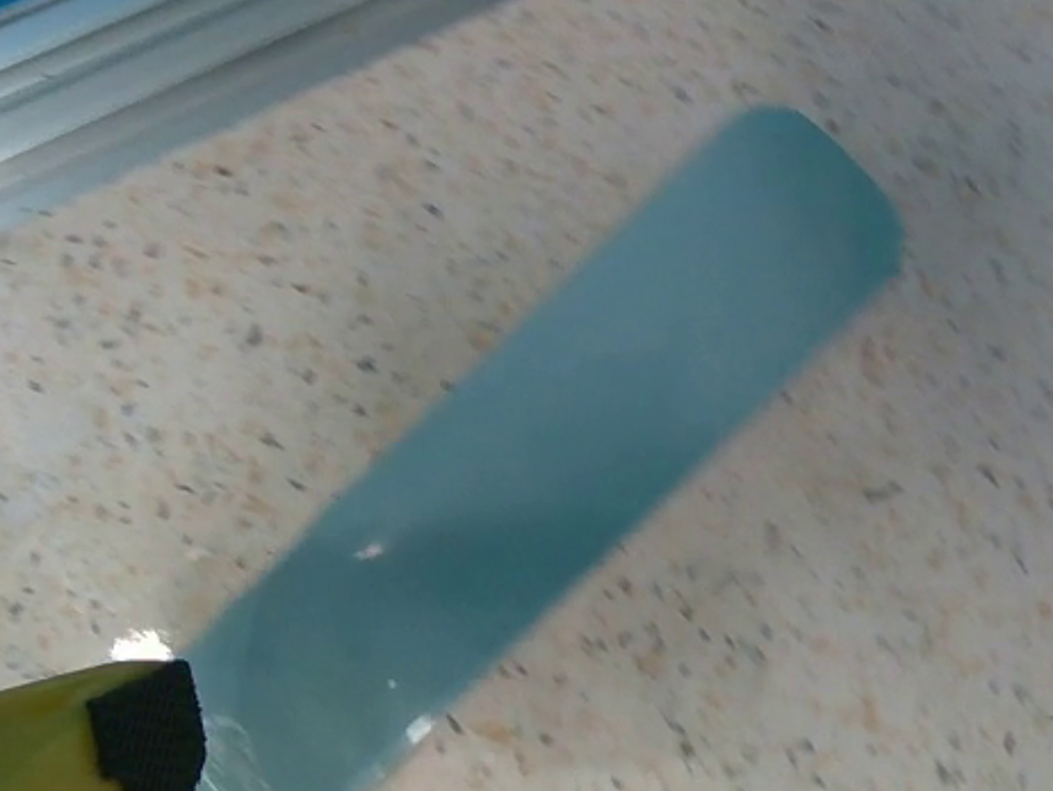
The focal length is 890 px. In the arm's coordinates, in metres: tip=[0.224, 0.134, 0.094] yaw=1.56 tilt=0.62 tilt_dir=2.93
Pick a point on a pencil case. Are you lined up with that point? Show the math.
Pencil case: at (545, 525)
Going straight down, the gripper lands at: (568, 614)
Gap right in the image ≈ -0.004 m
Gap up in the image ≈ 0.017 m
Image right, in the arm's axes = (cos(yaw), sin(yaw)) = (cos(1.56), sin(1.56)) = (0.011, 1.000)
Image up, in the arm's axes = (-sin(yaw), cos(yaw)) = (-1.000, 0.011)
Move = gap right × image right + gap up × image up = -0.004 × (0.011, 1.000) + 0.017 × (-1.000, 0.011) = (-0.017, -0.004) m
Goal = tip + move = (0.224, 0.134) + (-0.017, -0.004) = (0.207, 0.130) m
Length of the move = √((-0.017)² + (-0.004)²) = 0.017 m
Lined up (within 0.02 m)? 0.017 < 0.02, so yes
